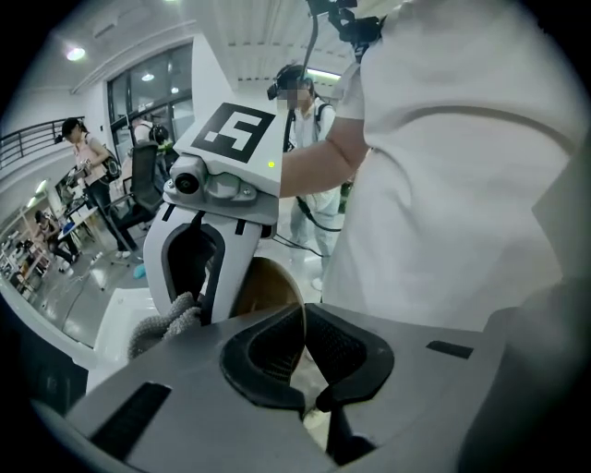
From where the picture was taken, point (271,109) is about 4 in away.
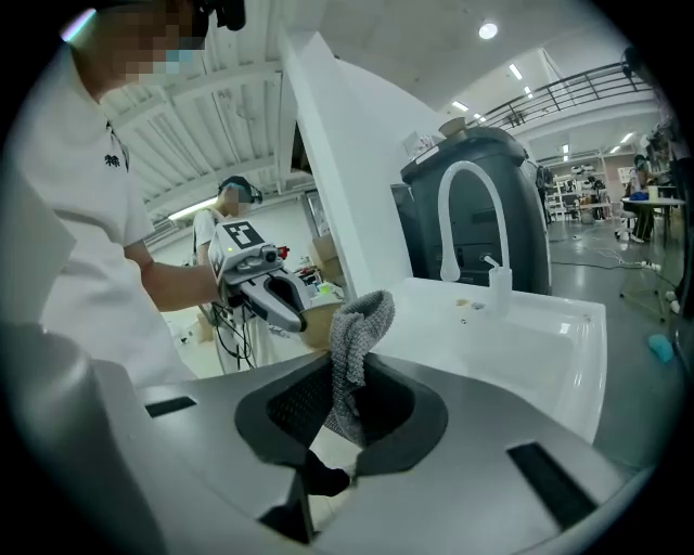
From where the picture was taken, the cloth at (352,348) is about 4 in away.
